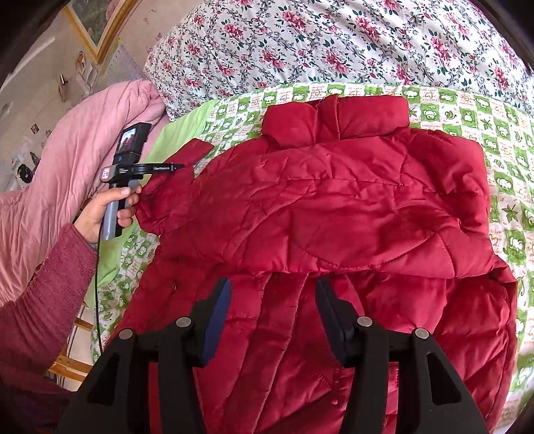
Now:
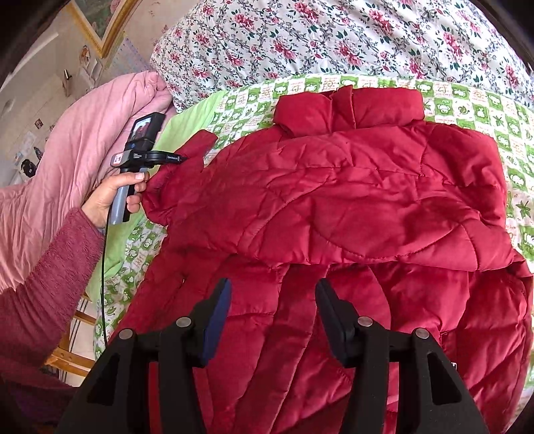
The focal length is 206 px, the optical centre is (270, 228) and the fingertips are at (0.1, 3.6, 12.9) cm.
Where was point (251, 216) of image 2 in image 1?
[235, 228]
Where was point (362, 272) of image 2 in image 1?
[339, 280]
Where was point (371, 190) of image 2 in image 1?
[349, 201]
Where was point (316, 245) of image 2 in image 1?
[294, 255]
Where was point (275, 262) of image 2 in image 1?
[257, 270]
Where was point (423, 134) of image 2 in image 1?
[403, 143]
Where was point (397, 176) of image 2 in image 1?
[375, 186]
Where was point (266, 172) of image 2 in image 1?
[250, 185]
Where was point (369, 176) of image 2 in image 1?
[347, 187]
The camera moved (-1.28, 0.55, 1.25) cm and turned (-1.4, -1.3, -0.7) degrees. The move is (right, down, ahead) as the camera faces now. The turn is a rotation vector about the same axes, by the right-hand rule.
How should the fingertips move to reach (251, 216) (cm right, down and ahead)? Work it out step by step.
Same point in image 1: (235, 228)
Lens distortion: small
Corrected for the turn = (235, 228) rotated by (1.4, 1.3, 0.7) degrees = (240, 223)
Parallax in x = 240 - 251 = -11 px
Pixels from centre = 240 - 270 = -30 px
Depth = (focal length * move right - pixels from centre * move ahead) / parallax = (206 * (-1.28) - (-30) * 1.25) / (-11) = (-263.68 - (-37.5)) / (-11) = -226.18 / (-11) = 20.6 cm
Right of the camera = (x - centre x) * depth / focal length = (251 - 270) * 20.6 / 206 = -1.9 cm
Down from the camera = (y - centre y) * depth / focal length = (216 - 228) * 20.6 / 206 = -1.2 cm
From the fingertips = (right, down, depth) - fingertips = (-1.9, -1.2, 20.6) - (0.1, 3.6, 12.9) = (-2.0, -4.8, 7.7) cm
Would closing now pinch that exact spot? no
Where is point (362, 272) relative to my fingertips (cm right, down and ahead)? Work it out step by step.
Same point in image 1: (339, 280)
Lens distortion: too large to triangulate
Estimated depth ~ 15.0 cm
Right of the camera ~ 7.4 cm
Down from the camera ~ 3.5 cm
From the fingertips = (right, down, depth) - fingertips = (7.4, 3.5, 15.0) - (0.1, 3.6, 12.9) = (7.3, -0.1, 2.1) cm
Would closing now pinch that exact spot? no
